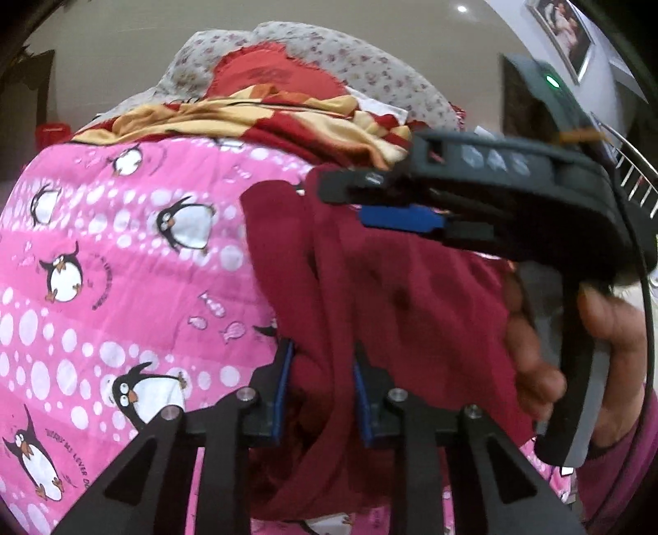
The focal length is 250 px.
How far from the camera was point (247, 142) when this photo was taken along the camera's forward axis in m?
0.249

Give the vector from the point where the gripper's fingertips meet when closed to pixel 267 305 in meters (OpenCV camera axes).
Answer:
(-0.039, -0.016, 0.062)

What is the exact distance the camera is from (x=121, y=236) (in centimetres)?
15.7

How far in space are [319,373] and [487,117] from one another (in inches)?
67.32

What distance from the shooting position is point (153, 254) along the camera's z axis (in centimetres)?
16.6

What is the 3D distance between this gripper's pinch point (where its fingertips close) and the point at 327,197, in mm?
80

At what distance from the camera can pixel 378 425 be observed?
0.226ft

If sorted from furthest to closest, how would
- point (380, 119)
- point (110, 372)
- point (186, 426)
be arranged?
1. point (380, 119)
2. point (110, 372)
3. point (186, 426)

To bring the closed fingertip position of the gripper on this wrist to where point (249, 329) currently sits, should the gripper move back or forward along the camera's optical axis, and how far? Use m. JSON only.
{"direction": "forward", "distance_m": 0.048}

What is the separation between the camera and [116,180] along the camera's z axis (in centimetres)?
16.5

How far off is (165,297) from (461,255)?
0.294 meters

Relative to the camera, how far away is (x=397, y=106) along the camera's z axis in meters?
0.706

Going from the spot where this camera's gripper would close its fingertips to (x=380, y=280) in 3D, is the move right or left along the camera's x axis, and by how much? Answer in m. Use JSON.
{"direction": "right", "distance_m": 0.050}

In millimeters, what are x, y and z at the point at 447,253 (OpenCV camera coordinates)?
(139, -30, 244)

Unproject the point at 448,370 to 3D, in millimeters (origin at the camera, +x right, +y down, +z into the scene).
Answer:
(110, 76, 184)

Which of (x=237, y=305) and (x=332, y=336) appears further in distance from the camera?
(x=237, y=305)

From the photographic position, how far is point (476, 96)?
96.3 cm

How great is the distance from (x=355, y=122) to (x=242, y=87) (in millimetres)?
321

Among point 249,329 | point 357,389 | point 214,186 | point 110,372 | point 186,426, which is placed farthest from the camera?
point 214,186

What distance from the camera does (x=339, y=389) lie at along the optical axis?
9.6cm

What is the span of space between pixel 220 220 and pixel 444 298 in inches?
8.53

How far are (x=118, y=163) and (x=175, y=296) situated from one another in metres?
0.157

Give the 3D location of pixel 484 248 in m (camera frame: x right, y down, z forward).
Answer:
(0.108, -0.021, 0.137)

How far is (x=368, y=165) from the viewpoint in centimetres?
29.5

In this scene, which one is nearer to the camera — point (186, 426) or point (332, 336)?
point (186, 426)

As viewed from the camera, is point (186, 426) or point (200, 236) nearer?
point (186, 426)

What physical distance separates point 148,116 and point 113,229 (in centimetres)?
25.4
